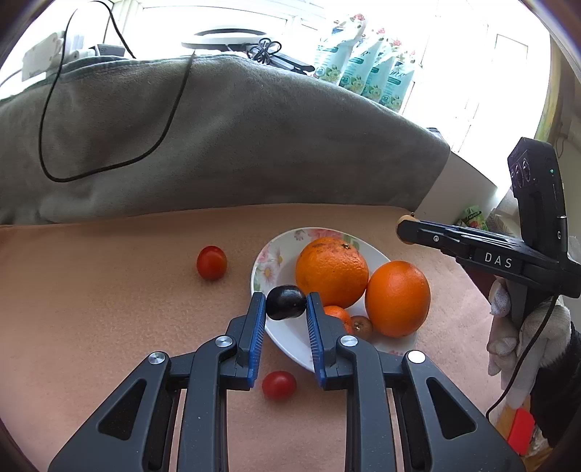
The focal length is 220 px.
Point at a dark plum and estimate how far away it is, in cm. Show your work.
Position in the image: (286, 302)
Endpoints: (282, 285), (288, 318)
Span in the image = √((288 − 282)² + (318 − 285)²) = 34 px
Actual span ≈ 1.8 cm
Distance from the camera = focal length × actual span ÷ span in the image = 220 × 1.8 ÷ 34 = 11.6 cm
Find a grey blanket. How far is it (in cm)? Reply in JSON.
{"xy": [218, 138], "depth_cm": 19.6}
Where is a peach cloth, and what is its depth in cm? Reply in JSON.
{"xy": [109, 309], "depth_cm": 14.9}
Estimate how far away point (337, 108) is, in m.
0.228
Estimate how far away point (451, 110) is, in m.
1.169
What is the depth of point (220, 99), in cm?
17.9
